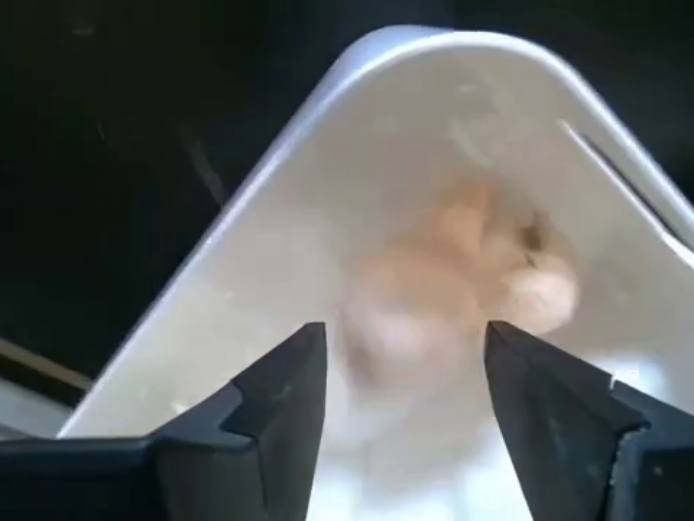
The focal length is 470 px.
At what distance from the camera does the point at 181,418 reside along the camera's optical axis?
0.064 m

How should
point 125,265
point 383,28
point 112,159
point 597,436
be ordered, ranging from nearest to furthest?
point 597,436, point 383,28, point 112,159, point 125,265

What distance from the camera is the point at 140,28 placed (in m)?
0.138

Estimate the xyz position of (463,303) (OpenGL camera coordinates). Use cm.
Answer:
(3.9, -1.4, -15.3)

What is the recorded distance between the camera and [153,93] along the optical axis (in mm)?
149

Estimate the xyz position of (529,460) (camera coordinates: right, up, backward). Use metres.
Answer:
(0.033, -0.036, -0.082)

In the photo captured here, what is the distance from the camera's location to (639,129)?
0.153m

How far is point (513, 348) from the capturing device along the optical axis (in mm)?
86

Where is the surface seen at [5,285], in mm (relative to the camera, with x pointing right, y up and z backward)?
(-138, -10, -194)

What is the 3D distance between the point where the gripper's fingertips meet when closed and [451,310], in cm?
5.0

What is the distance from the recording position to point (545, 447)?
0.076 metres

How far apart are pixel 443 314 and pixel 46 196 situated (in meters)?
0.146

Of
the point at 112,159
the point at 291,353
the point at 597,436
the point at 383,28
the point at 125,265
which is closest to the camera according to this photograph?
the point at 597,436

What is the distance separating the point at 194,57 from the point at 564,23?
0.111 meters

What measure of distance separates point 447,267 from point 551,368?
7.6 centimetres

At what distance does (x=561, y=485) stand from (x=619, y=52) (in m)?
0.131

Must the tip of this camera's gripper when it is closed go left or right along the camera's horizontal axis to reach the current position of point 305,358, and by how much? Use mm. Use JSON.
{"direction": "left", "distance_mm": 23}

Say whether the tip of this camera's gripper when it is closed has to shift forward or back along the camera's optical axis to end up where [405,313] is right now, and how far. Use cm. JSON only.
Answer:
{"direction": "forward", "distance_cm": 4.7}

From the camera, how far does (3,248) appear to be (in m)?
0.184

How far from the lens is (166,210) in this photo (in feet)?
0.568

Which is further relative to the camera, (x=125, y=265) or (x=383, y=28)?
(x=125, y=265)

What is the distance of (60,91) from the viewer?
0.490 ft

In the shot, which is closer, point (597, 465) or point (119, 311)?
point (597, 465)

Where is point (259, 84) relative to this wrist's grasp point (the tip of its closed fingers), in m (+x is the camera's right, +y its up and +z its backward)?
(-0.043, 0.074, -0.039)

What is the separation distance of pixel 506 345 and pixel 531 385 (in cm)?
1.1

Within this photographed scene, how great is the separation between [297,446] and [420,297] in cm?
8.6
